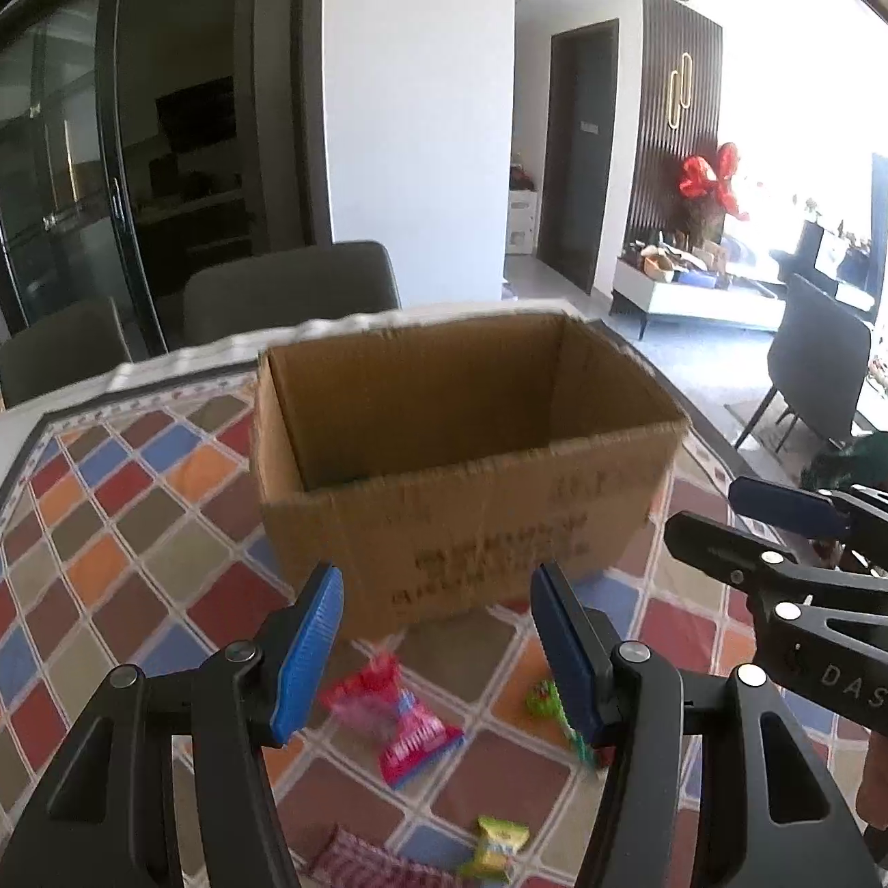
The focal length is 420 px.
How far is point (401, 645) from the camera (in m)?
0.266
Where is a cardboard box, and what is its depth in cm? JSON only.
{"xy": [454, 494], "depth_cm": 18.0}
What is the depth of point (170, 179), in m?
2.219
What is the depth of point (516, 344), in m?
0.305
